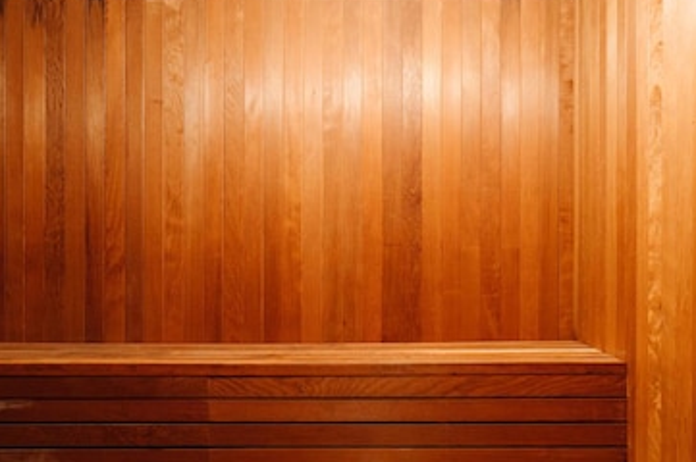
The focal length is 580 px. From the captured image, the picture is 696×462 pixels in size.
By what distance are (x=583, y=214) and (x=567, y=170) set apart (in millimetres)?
289

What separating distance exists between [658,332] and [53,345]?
114 inches

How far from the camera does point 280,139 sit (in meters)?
3.14

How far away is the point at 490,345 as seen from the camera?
9.39 ft

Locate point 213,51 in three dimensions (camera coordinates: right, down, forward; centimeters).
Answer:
(-70, -95, 320)

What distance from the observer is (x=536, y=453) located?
7.48 ft

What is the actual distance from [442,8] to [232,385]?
218 centimetres

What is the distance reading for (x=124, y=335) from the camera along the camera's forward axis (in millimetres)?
3172

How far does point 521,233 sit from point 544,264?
0.21 metres

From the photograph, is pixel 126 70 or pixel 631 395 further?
pixel 126 70

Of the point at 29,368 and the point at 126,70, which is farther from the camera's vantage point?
the point at 126,70

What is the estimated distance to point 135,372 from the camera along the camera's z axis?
8.07 feet

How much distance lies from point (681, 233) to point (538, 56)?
1547mm

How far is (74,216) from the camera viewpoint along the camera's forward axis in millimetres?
3220

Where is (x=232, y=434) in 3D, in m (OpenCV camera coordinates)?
(-0.47, 0.85, 2.41)

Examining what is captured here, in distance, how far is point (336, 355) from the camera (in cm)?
264

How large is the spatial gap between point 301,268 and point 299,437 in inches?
38.5

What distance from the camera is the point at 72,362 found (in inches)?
98.2

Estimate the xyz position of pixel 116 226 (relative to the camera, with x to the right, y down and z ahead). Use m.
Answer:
(-1.22, -0.02, 3.19)

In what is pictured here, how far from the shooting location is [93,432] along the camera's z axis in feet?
8.04

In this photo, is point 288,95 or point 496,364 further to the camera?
point 288,95
